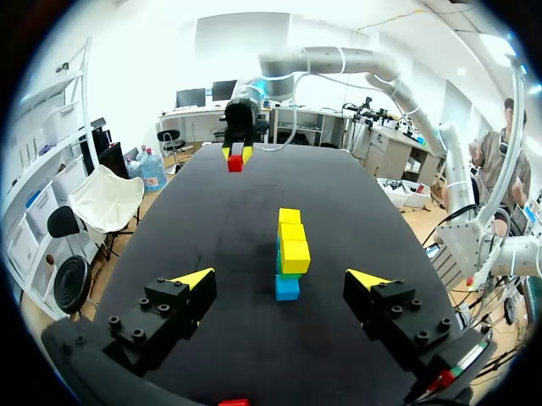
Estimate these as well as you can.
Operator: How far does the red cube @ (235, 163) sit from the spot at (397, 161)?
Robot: About 82.0 inches, straight-line.
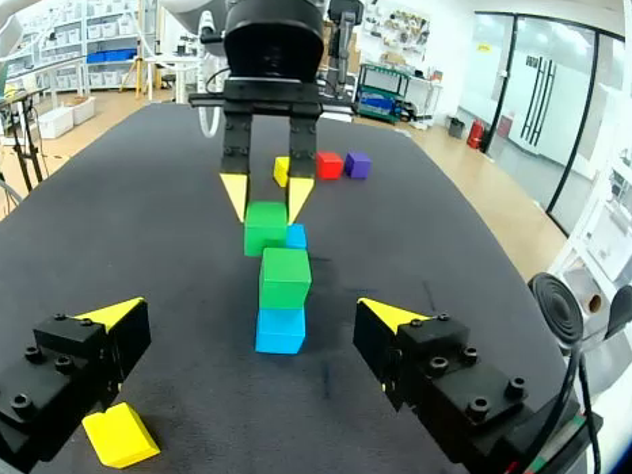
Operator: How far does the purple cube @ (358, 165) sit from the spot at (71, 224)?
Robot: About 15.6 inches, straight-line.
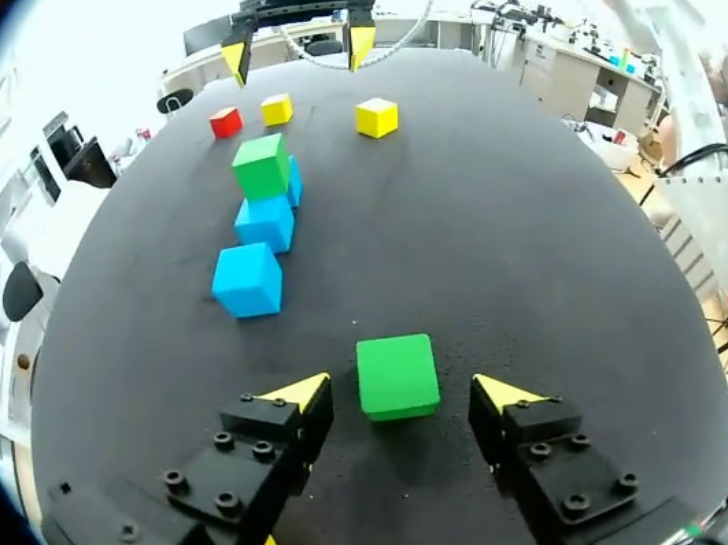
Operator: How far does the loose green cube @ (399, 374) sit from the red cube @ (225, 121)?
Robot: About 14.3 inches, straight-line.
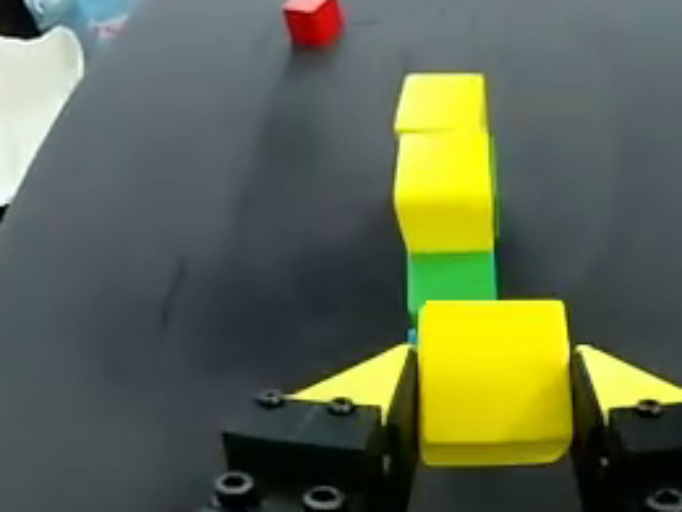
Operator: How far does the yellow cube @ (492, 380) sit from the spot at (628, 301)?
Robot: About 6.0 inches, straight-line.
